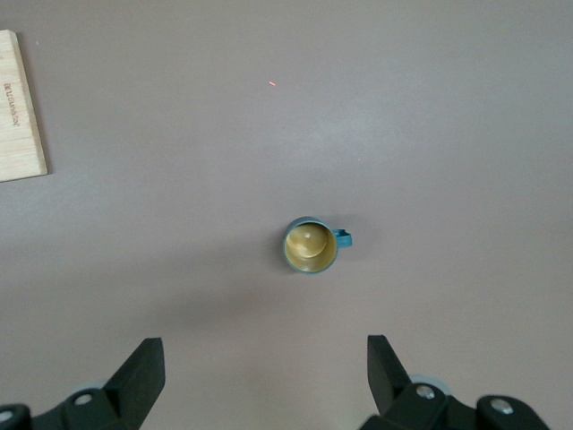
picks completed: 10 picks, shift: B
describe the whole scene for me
A small mug, blue outside and yellow inside, sits near the middle of a plain grey surface with its handle pointing right. A light wooden piece with printed lettering pokes in at the left edge. Two black gripper fingers show at the bottom corners.
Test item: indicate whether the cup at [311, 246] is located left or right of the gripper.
right
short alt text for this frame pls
Small mug between two black gripper fingers
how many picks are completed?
10 picks
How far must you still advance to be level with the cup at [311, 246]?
43.1 centimetres
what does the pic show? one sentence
A blue mug with a yellow interior on a grey surface, with part of a light wooden board at the left and black gripper fingers at the bottom.
